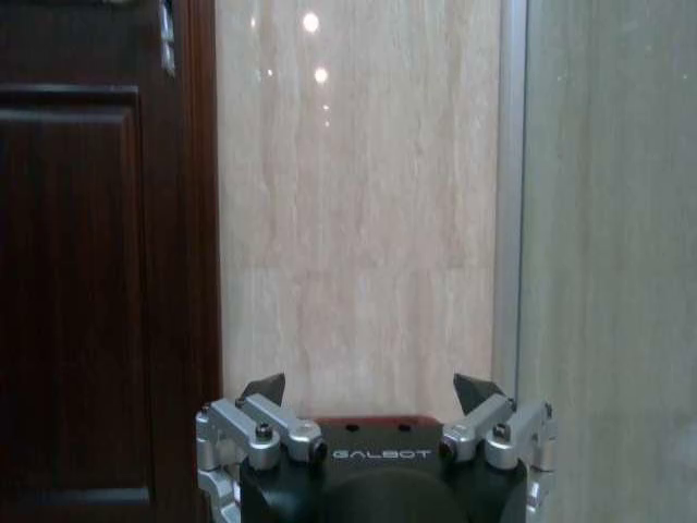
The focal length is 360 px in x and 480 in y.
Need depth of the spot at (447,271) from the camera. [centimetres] 64.6cm
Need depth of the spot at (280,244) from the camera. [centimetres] 63.5cm
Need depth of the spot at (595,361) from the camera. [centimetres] 66.1cm
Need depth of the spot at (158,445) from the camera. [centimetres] 74.8cm
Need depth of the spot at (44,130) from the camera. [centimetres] 70.4cm
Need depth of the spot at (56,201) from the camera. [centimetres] 71.2cm
